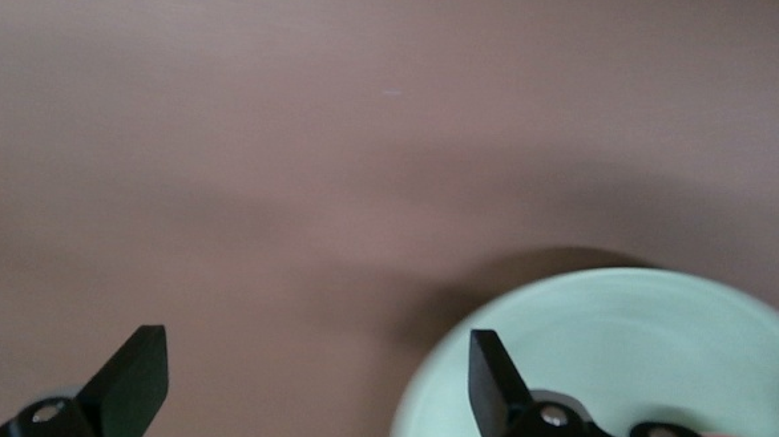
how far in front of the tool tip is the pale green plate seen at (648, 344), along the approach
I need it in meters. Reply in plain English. The pale green plate seen at (648, 344): 0.102 metres.
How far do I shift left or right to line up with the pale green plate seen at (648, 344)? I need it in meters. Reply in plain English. 0.168 metres right.
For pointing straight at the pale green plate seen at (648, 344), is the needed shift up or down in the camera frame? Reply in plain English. It's down.
